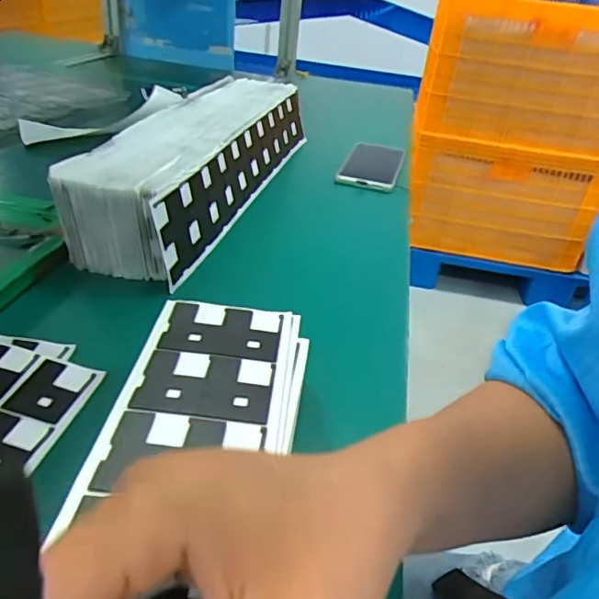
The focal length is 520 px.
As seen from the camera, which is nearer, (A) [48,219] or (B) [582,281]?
(A) [48,219]

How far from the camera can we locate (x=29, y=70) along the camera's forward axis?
808 mm

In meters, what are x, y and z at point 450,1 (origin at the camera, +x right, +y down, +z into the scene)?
(0.433, -0.855, 1.504)

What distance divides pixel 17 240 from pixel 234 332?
0.238 meters

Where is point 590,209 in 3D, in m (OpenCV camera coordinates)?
(0.902, -0.278, 1.627)

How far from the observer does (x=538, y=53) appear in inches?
57.27

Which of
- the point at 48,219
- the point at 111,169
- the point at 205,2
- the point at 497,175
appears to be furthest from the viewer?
the point at 497,175

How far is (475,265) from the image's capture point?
5.809ft

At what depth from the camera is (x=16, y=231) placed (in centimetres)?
44.9

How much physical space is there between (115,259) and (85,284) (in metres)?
0.031

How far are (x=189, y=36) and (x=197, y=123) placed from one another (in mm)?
731

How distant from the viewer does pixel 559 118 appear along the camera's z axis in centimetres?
151.8

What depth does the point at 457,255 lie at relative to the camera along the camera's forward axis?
1762mm

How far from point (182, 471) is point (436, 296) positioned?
68.60 inches

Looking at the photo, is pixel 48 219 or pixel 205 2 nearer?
pixel 48 219

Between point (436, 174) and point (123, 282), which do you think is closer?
point (123, 282)

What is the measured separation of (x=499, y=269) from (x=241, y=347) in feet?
5.360

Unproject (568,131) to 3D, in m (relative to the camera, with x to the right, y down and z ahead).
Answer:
(0.789, -0.492, 1.540)

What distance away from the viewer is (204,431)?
251 millimetres

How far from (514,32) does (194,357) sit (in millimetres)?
1541

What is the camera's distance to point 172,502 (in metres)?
0.123

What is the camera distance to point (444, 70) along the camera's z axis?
1.495 metres

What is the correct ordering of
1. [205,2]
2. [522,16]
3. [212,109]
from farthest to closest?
[522,16] → [205,2] → [212,109]
